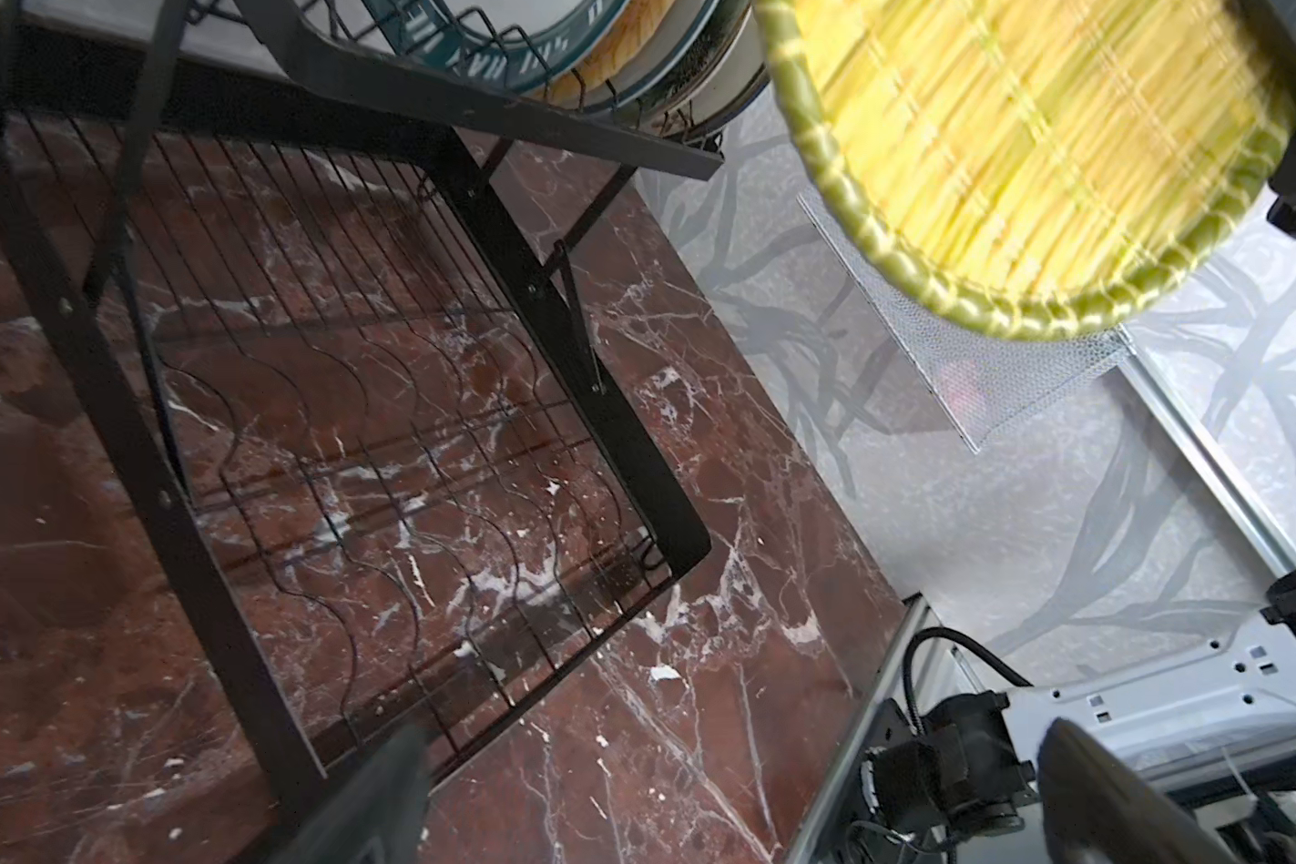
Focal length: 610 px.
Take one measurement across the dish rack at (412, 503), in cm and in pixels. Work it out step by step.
True size ≈ 27.1 cm
Edge pixels: (80, 401), (621, 124)
Apparent size = √((621 − 80)² + (401 − 124)²) = 608 px
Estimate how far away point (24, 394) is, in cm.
28.8
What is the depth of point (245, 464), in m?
0.338
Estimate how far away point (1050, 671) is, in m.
0.773
